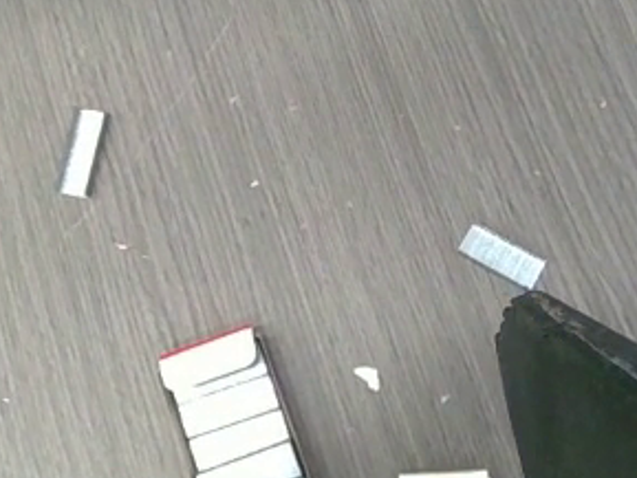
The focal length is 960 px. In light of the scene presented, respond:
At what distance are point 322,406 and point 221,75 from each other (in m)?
0.132

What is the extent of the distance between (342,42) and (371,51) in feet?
0.038

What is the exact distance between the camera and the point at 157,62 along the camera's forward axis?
37.2 centimetres

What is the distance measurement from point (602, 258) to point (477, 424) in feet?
0.241

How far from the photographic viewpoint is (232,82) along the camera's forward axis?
369 mm

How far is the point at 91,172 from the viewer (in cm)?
36.6

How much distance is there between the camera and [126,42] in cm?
37.5

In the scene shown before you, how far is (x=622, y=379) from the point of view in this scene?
10.9cm

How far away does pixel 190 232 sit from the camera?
0.360 metres

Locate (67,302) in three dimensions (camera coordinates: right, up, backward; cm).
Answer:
(-9.6, -2.4, -35.9)

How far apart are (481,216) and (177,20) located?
0.463 feet

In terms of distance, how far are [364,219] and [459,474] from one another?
96 millimetres

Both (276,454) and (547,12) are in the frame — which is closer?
(276,454)

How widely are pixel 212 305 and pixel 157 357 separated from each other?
28 millimetres

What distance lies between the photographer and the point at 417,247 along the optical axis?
35.3cm

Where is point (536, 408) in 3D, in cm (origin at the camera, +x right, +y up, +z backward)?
(3.0, -2.4, -13.8)

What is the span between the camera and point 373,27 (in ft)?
1.206

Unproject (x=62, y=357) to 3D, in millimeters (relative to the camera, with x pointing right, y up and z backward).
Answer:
(-97, -45, -356)

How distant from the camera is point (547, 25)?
36.2 centimetres
